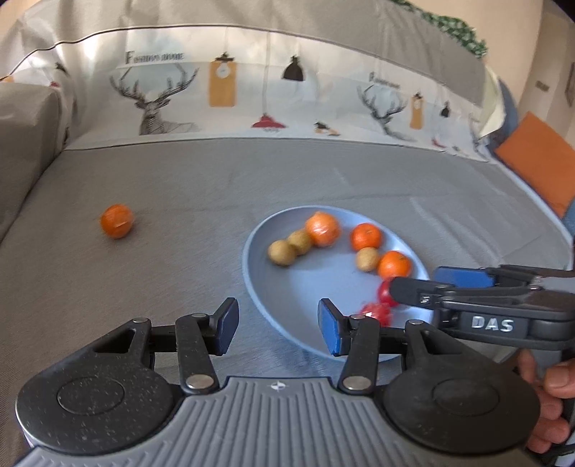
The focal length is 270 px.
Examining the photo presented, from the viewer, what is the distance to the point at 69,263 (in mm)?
213

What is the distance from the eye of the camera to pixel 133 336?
7.7cm

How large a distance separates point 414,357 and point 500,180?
1044mm

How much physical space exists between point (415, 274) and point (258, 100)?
49.0 cm

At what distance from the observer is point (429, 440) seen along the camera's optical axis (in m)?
0.04

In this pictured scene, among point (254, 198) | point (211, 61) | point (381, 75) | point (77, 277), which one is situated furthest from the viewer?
point (381, 75)

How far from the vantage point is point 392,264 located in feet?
0.87

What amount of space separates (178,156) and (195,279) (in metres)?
0.25

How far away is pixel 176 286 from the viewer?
0.759 feet

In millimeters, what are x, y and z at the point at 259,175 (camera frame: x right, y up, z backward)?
(-33, 97, -396)

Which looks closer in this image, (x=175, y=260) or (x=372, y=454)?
(x=372, y=454)

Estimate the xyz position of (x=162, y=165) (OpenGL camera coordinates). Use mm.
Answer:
(-183, 115, -373)

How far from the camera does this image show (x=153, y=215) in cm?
29.3

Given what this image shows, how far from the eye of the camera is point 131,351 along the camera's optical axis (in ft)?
0.22

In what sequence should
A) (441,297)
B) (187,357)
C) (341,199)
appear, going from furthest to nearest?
(341,199) > (441,297) > (187,357)

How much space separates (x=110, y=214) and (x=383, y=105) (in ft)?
2.42

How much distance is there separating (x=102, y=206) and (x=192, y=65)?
37.3 centimetres

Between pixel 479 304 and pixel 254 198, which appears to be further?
pixel 254 198

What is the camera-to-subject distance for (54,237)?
0.739 ft

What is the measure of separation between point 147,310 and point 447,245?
40.7 centimetres

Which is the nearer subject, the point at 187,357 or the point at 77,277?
the point at 187,357

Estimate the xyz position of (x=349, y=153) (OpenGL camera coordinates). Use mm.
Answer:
(140, 179, -521)

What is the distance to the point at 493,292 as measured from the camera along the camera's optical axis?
0.10 meters
